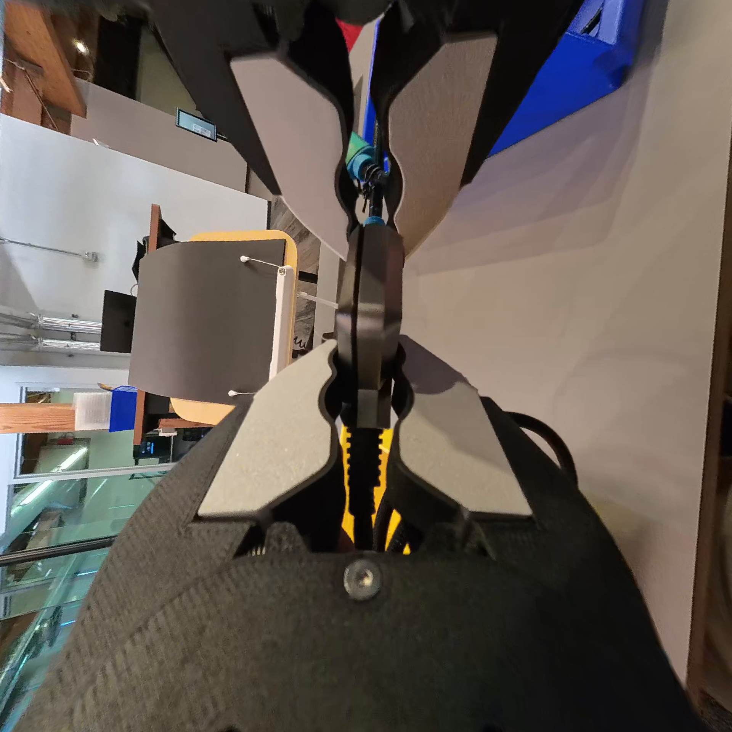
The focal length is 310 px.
Of the spot at x=242, y=215 and the spot at x=400, y=88, the one farther from the camera is the spot at x=242, y=215.
The camera sees the spot at x=528, y=283 at a depth of 31.7 cm.
The range from the camera to the spot at x=322, y=611 is 4.5 cm.
From the viewpoint of this photo, the spot at x=721, y=82 is 20.6 cm away.
Between the spot at x=249, y=489 and the spot at x=123, y=190, the lens is nearest to the spot at x=249, y=489.
